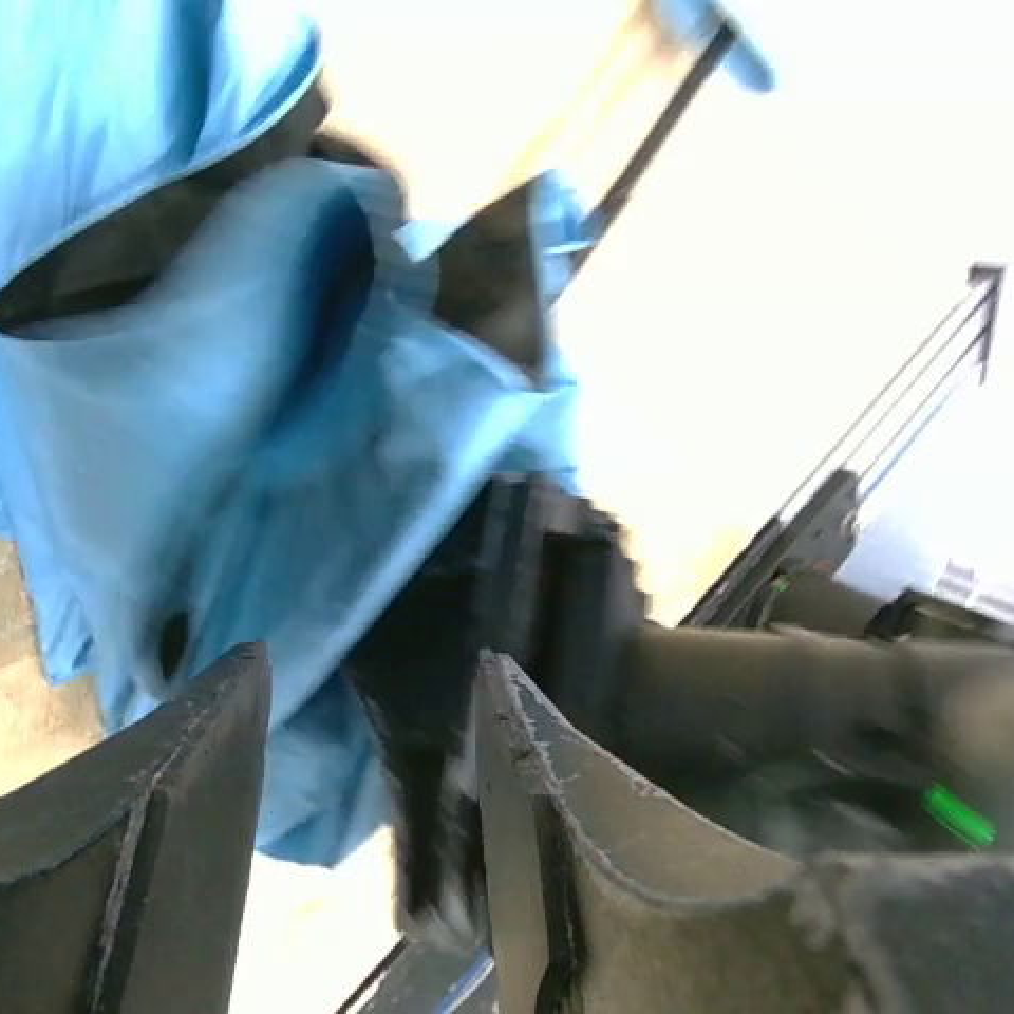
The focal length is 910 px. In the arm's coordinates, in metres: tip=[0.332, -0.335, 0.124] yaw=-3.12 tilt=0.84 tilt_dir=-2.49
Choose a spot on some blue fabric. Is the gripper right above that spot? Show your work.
Blue fabric: at (231, 438)
Where the gripper would land: (162, 531)
Gap right in the picture ≈ 0.014 m
Gap up in the picture ≈ 0.021 m
Picture right, in the arm's axes = (cos(yaw), sin(yaw)) = (cos(-3.12), sin(-3.12)) = (-1.000, -0.022)
Picture up, in the arm's axes = (-sin(yaw), cos(yaw)) = (0.022, -1.000)
Move = gap right × picture right + gap up × picture up = 0.014 × (-1.000, -0.022) + 0.021 × (0.022, -1.000) = (-0.014, -0.021) m
Target = tip + move = (0.332, -0.335) + (-0.014, -0.021) = (0.318, -0.356) m
Length of the move = √((-0.014)² + (-0.021)²) = 0.025 m
Lined up (within 0.02 m)? 0.025 ≥ 0.02, so no
